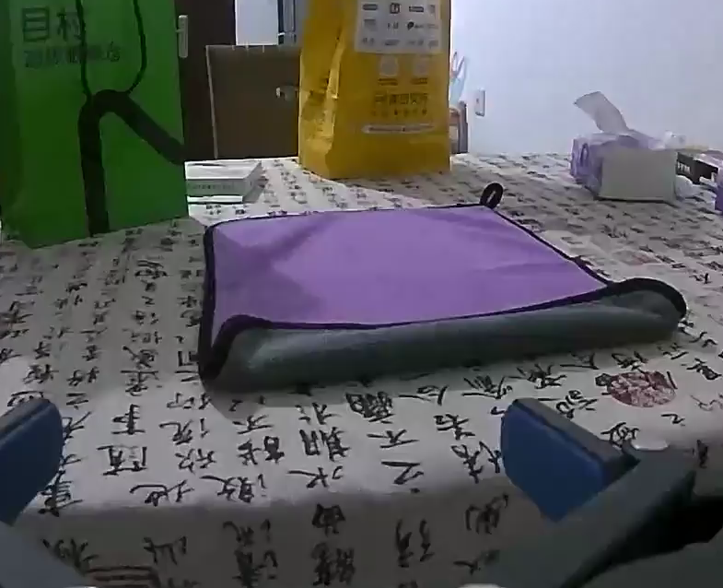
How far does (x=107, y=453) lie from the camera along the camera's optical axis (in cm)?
28.2

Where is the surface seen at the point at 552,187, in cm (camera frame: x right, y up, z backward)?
(23.9, 12.8, -82.8)

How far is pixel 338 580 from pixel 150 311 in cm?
23.7

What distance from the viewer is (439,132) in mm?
880

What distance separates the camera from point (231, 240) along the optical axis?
57.6 cm

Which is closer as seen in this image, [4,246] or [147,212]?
[4,246]

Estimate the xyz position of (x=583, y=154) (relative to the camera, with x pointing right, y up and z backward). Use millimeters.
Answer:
(280, 168, -815)

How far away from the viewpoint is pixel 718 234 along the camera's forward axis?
0.63 m

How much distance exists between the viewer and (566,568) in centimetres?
6.8

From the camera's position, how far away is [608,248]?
1.931ft

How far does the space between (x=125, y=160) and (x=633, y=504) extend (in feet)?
2.00

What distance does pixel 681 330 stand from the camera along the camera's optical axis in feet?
1.37

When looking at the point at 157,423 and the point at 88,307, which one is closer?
the point at 157,423

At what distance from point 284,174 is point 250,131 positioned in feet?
2.33

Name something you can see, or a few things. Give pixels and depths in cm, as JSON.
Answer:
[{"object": "calligraphy-print tablecloth", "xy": [122, 433], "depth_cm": 29.9}]

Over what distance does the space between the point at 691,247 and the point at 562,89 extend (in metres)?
1.23

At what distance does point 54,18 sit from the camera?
0.53 m

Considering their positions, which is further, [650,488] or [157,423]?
[157,423]
